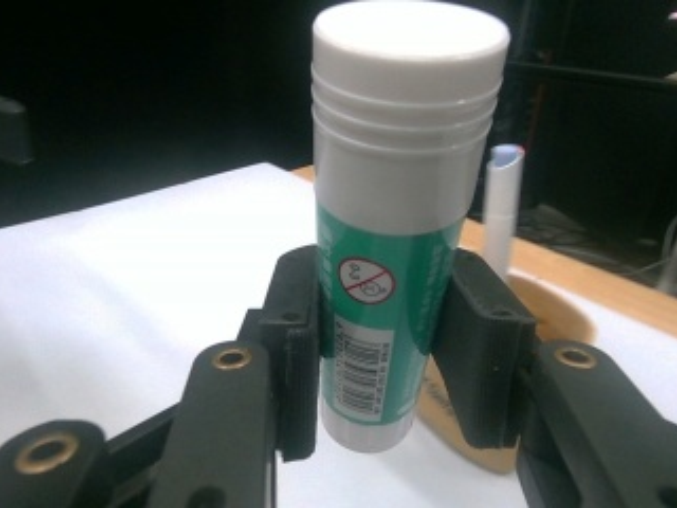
the spot at x=369, y=151 range from camera: 6 cm
farther one between the spot at x=248, y=134 and the spot at x=246, y=286: the spot at x=248, y=134
the spot at x=246, y=286 to the spot at x=369, y=151 straight line: 33 cm
